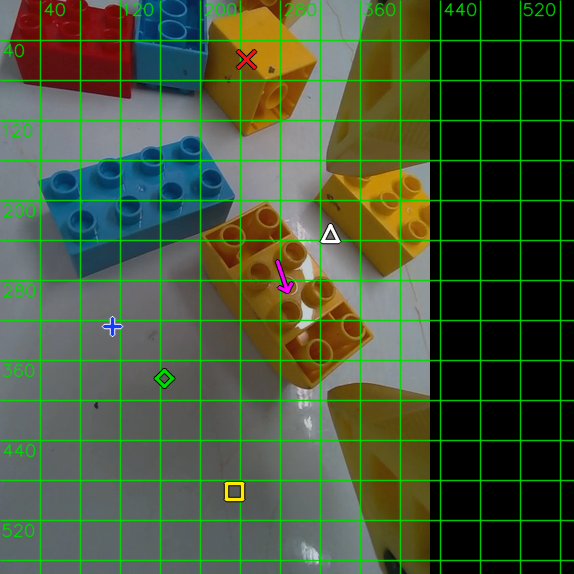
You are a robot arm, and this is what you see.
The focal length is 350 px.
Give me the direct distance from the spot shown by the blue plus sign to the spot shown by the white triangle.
roughly 0.102 metres

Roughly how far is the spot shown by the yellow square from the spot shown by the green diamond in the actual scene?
roughly 0.043 metres

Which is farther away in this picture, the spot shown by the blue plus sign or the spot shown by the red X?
the spot shown by the red X

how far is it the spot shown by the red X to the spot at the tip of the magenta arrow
roughly 0.100 metres

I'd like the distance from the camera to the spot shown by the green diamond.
roughly 0.122 metres

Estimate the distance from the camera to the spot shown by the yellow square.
roughly 0.114 metres

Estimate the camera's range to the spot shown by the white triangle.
roughly 0.159 metres

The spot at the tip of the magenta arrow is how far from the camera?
roughly 0.122 metres

